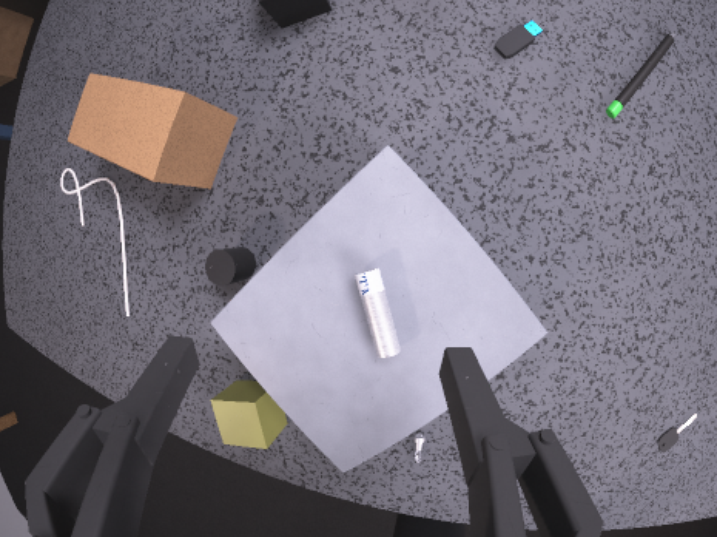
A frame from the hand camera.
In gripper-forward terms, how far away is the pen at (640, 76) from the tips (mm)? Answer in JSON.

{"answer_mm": 152}

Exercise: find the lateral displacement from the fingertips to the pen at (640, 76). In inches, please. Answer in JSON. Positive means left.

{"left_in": -9.7}

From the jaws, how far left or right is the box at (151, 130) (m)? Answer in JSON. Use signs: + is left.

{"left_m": 0.135}

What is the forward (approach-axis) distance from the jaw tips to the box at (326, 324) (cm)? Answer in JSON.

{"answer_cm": 8.7}

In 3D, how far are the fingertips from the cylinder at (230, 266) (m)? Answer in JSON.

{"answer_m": 0.168}

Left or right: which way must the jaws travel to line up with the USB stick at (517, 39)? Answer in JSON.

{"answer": "right"}

